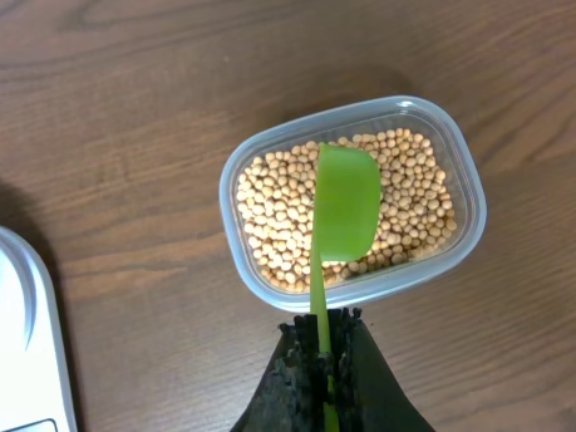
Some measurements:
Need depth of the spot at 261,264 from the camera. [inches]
It's roughly 10.3 in from the lens.

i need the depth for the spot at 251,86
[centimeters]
About 35.1 cm.

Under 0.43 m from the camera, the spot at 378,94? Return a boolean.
true

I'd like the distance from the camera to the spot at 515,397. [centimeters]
About 28.9 cm from the camera.

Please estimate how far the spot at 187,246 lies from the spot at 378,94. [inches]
7.9 in

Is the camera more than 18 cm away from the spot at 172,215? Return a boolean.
true

